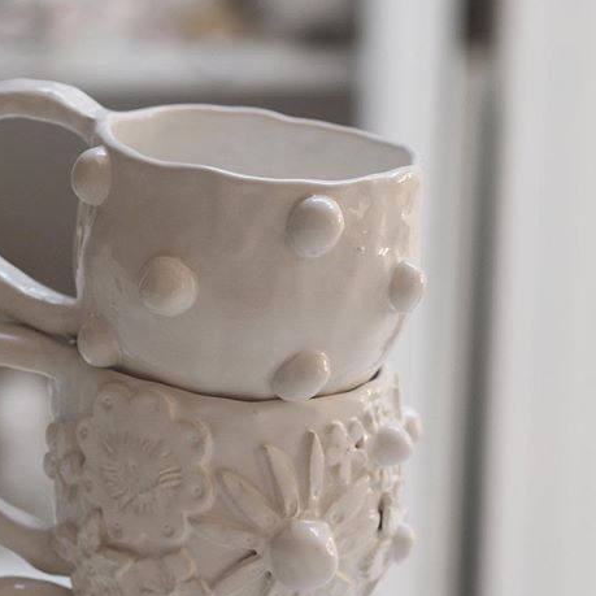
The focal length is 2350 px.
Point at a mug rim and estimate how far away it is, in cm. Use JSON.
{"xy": [260, 113], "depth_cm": 68.4}
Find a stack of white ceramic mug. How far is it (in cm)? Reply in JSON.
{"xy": [192, 460], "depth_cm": 62.3}
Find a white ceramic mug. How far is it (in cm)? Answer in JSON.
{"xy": [186, 487], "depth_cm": 62.3}
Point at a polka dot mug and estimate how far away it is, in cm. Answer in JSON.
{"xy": [201, 243], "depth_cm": 60.8}
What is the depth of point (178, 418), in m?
0.62
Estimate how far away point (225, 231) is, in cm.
60.6
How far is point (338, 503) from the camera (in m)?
0.63
